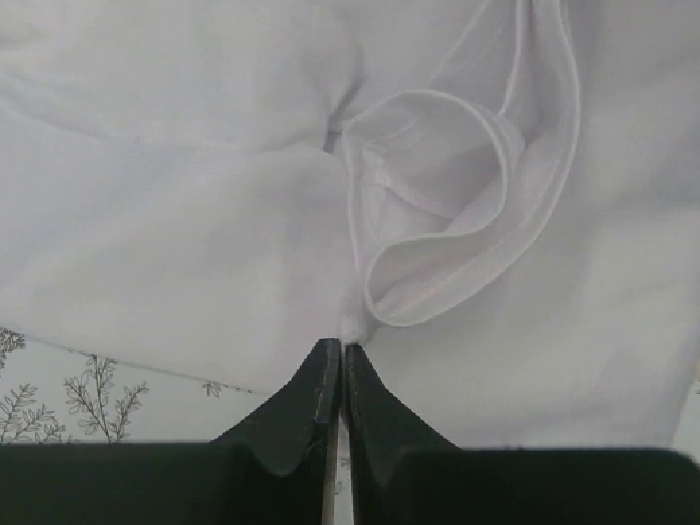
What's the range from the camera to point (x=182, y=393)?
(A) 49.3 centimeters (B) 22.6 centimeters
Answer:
B
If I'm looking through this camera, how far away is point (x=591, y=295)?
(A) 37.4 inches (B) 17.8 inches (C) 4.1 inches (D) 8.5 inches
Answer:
D
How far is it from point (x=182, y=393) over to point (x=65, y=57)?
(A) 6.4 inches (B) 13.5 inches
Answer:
A
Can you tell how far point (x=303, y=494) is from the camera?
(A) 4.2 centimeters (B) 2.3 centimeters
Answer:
A
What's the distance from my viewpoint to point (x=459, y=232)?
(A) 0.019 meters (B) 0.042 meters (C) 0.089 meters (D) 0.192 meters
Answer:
D
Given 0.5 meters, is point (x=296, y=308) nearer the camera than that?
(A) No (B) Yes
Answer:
B
